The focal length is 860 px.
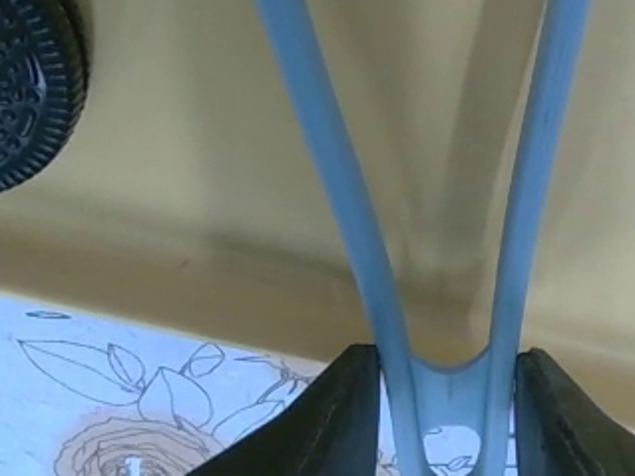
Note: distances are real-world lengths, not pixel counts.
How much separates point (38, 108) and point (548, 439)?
86mm

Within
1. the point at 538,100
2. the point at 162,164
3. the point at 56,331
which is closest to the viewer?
the point at 538,100

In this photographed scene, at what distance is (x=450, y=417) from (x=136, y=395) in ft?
0.225

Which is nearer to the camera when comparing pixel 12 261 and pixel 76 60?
pixel 76 60

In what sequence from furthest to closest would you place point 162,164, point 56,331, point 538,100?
point 56,331 → point 162,164 → point 538,100

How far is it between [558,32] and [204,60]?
55mm

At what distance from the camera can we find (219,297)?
16.5cm

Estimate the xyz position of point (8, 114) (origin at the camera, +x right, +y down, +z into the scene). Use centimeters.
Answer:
(-4.4, -1.8, 13.3)

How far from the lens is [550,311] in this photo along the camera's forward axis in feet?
0.531

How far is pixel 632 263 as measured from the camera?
0.154 meters

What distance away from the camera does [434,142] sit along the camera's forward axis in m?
0.143

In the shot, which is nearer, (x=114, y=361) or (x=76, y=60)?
(x=76, y=60)

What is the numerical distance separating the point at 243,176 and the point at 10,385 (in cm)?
7.3

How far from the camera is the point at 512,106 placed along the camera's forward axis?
0.455ft

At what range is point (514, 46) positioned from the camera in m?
0.133

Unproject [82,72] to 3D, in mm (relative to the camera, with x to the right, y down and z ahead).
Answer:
(-34, -24, 134)

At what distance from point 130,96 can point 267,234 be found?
0.108ft

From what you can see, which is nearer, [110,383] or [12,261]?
[12,261]

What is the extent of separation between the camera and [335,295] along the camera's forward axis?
16.3cm

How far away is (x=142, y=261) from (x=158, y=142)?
2.5 cm

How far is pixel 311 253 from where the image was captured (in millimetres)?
158

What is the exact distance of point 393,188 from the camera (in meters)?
0.149

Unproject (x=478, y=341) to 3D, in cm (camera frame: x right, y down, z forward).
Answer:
(3.1, 1.9, 15.9)
